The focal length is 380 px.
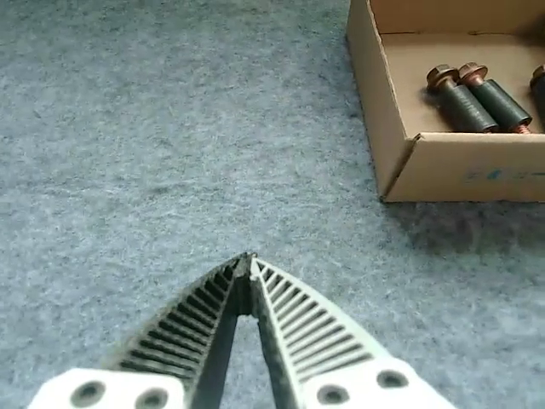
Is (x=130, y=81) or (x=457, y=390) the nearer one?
(x=457, y=390)

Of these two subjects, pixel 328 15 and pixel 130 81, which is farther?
pixel 328 15

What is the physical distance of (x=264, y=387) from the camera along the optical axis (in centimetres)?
16.2

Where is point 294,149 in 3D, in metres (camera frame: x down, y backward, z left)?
(-0.033, -0.227, -0.013)

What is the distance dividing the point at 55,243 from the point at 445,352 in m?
0.192

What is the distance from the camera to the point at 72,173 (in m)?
0.216

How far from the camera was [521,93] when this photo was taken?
9.93 inches

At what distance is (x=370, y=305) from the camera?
180 millimetres

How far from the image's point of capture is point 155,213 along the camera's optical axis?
0.668 ft

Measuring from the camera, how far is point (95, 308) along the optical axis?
0.582 ft

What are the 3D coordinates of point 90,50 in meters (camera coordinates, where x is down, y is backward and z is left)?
(-0.108, -0.270, 0.128)

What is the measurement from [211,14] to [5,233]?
20.7cm

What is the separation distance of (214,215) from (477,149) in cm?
12.9

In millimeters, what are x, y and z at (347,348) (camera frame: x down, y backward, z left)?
(33, -88, -17)

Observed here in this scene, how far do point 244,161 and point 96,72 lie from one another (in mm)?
126

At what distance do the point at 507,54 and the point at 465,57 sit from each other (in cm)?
3.1

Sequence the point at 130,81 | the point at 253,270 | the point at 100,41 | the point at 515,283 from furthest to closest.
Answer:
the point at 100,41
the point at 130,81
the point at 515,283
the point at 253,270

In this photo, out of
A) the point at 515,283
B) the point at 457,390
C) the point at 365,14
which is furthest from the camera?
the point at 365,14

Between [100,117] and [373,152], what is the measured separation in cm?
16.7

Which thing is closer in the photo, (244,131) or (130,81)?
(244,131)

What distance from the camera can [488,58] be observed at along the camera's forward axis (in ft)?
0.884

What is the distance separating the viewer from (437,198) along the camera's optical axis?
20.4 centimetres

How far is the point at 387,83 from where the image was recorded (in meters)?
0.190
